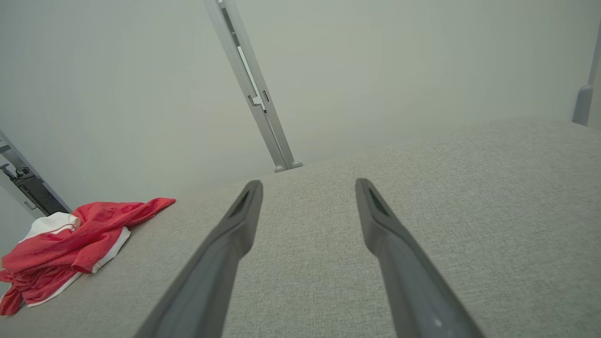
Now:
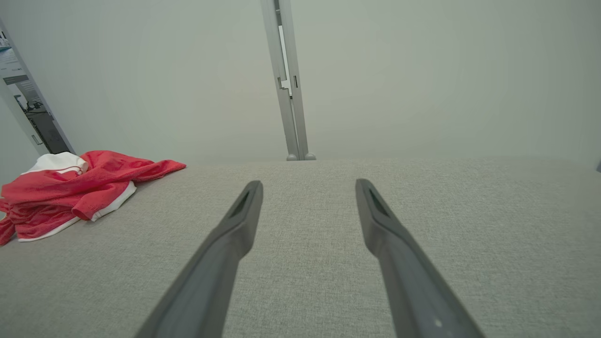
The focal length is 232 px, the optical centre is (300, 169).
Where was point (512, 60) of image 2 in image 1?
[465, 31]
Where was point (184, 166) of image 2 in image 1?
[173, 201]
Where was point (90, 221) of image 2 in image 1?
[91, 274]
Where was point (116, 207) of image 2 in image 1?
[114, 255]
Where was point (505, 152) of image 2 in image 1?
[481, 119]
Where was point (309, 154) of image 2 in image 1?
[295, 162]
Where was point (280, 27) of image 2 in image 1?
[238, 48]
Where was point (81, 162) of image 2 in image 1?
[73, 219]
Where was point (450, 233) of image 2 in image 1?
[424, 211]
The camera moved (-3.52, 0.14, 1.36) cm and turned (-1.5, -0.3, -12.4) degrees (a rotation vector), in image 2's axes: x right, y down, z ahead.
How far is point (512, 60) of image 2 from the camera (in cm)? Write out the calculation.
Match in image 1: (465, 31)
Lens distortion: too large to triangulate
Depth ≈ 57.7 cm
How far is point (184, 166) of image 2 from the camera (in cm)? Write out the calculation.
Match in image 1: (173, 201)
Lens distortion: small
Corrected for the turn = (173, 201) rotated by (1.5, 0.3, 12.4) degrees = (172, 167)
Shift in x = 172 - 184 = -12 px
Pixels from centre = 172 - 300 = -128 px
Depth = (focal length * move right - pixels from centre * move ahead) / shift = (232 * (-3.52) - (-128) * 1.36) / (-12) = (-816.64 - (-174.08)) / (-12) = -642.56 / (-12) = 53.5 cm
